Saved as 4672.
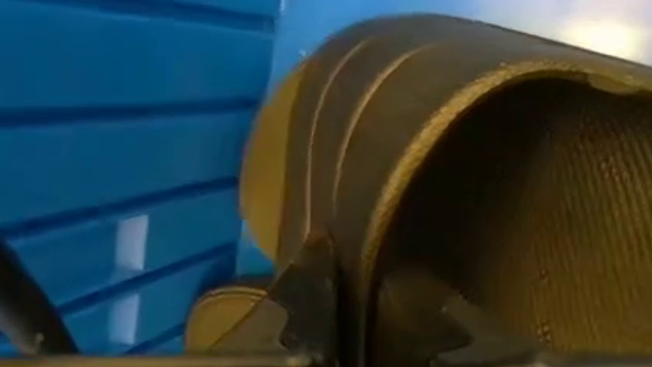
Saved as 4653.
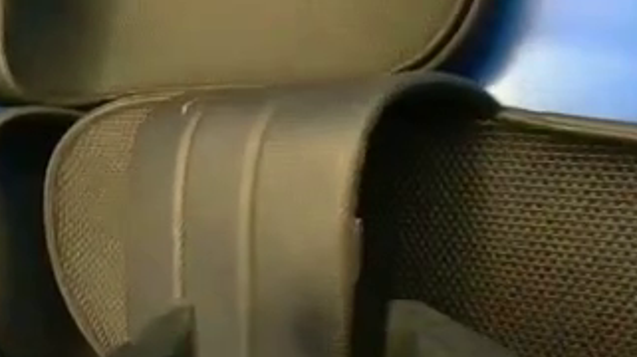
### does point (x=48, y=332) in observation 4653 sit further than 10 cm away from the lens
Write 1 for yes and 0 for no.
1

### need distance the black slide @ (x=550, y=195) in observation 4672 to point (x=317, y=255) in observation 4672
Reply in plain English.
It's about 8.1 cm.

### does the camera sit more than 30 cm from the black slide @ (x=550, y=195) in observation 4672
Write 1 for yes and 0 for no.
0

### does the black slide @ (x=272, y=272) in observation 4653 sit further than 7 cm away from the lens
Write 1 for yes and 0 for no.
1

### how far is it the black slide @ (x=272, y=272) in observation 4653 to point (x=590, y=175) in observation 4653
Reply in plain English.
Around 6.0 cm.

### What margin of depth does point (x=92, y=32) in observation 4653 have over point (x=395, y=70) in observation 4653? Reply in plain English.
Just about 3.8 cm.

